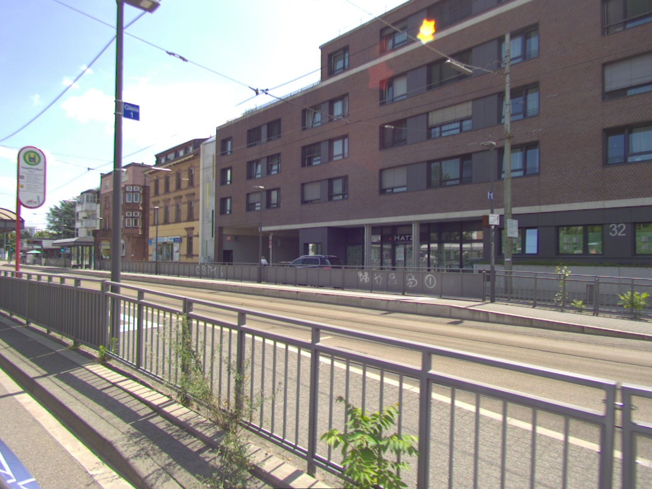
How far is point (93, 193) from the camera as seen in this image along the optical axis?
223 feet

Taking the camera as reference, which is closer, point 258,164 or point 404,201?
point 404,201

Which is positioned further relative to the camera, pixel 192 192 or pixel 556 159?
pixel 192 192

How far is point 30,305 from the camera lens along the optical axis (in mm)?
7072

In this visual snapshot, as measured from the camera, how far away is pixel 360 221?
28.0 meters

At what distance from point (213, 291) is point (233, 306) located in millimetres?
5970

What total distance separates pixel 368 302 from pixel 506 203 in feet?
30.9

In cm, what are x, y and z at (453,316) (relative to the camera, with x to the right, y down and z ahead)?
(329, 180, 1060)

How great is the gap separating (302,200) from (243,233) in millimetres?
12975

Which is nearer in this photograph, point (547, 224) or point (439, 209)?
point (547, 224)

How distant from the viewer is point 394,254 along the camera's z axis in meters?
28.5

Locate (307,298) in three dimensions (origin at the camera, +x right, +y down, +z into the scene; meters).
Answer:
(-0.67, 1.87, 14.43)

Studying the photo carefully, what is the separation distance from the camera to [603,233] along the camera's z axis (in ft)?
61.5

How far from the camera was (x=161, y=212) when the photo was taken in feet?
165

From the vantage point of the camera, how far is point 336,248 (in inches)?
1222

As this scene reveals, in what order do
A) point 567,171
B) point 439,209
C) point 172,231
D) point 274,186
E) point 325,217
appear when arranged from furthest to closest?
point 172,231 > point 274,186 > point 325,217 > point 439,209 > point 567,171

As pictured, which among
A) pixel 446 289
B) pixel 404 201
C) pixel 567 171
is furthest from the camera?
pixel 404 201

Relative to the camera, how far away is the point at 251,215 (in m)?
36.9

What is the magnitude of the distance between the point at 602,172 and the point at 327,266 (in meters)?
13.0

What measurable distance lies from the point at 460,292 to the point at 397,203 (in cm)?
1363

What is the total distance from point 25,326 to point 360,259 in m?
24.8

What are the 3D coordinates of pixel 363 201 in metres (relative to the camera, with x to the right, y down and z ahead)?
(2.53, -2.85, 27.93)

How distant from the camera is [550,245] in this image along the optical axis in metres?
20.0
